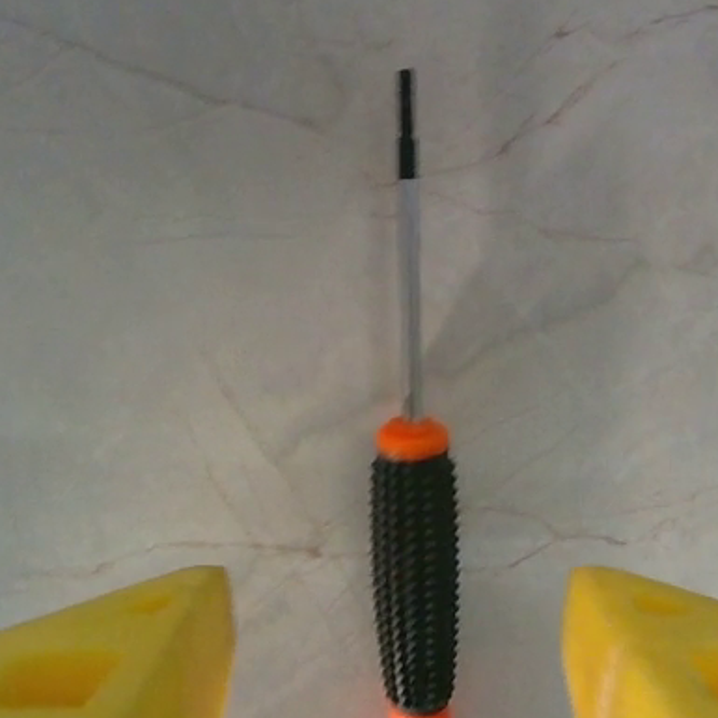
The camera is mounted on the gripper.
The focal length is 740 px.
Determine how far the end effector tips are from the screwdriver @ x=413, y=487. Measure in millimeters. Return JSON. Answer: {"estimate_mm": 19}
